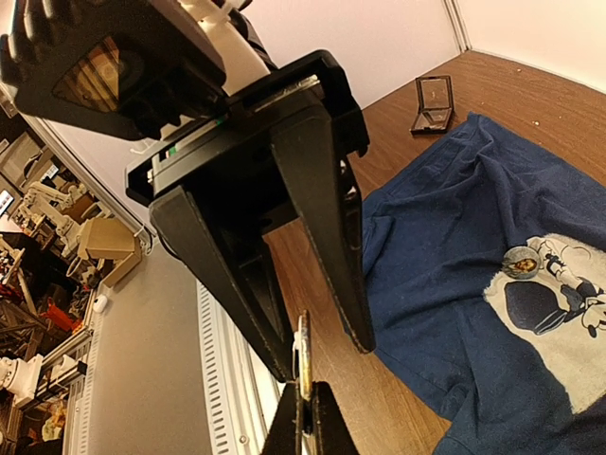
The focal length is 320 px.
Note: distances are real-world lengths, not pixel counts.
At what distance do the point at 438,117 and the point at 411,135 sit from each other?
0.215ft

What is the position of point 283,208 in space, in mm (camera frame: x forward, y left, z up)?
(149, 11, 8)

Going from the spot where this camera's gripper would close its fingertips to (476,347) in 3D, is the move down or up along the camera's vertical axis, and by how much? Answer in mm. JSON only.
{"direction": "down", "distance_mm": 61}

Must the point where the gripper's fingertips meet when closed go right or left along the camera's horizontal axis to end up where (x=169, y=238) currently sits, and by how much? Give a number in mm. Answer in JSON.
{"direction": "left", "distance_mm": 50}

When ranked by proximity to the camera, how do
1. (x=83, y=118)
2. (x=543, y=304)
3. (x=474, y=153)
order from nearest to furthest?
(x=83, y=118) < (x=543, y=304) < (x=474, y=153)

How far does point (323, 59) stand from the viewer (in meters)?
0.107

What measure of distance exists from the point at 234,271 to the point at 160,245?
2.416 feet

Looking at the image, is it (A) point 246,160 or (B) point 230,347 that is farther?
(B) point 230,347

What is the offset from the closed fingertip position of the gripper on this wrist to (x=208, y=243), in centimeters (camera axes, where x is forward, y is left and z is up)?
(1.1, 3.4, 4.8)

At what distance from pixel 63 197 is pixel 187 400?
3.673 ft

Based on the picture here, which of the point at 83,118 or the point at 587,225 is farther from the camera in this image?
the point at 587,225

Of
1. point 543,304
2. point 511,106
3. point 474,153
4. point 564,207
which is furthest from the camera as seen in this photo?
point 511,106

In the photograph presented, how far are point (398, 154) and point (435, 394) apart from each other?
1.313 feet

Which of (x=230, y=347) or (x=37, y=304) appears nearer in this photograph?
(x=230, y=347)

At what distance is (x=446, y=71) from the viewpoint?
2.183 ft

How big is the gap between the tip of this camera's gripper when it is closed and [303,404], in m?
0.014

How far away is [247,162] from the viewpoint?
11.3 centimetres

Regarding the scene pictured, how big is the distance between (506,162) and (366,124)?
1.079 ft

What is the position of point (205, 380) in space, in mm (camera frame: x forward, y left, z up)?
(408, 145, -222)

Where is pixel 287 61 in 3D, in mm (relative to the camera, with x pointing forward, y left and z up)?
(654, 45, 364)

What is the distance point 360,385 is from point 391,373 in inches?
1.42

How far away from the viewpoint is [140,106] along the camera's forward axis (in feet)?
0.226

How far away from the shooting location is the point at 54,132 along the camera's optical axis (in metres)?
0.575

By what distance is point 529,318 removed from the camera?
26.0cm

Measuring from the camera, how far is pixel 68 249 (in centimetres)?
109.7

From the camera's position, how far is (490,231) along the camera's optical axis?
34.6 cm

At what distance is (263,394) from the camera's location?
0.356 meters
